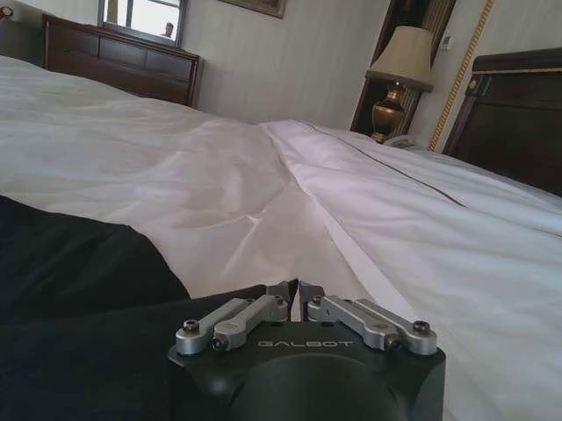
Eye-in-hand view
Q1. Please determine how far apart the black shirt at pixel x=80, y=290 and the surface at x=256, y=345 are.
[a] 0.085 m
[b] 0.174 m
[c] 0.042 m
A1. [b] 0.174 m

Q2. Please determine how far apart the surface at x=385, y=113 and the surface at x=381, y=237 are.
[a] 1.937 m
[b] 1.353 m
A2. [a] 1.937 m

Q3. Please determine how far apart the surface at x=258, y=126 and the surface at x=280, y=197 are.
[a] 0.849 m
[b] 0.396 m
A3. [a] 0.849 m

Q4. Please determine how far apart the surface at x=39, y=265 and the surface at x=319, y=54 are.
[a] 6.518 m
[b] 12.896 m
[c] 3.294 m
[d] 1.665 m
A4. [c] 3.294 m

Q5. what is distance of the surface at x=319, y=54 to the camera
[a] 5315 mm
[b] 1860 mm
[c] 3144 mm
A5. [c] 3144 mm

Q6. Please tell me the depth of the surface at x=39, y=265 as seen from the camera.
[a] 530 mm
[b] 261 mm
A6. [b] 261 mm

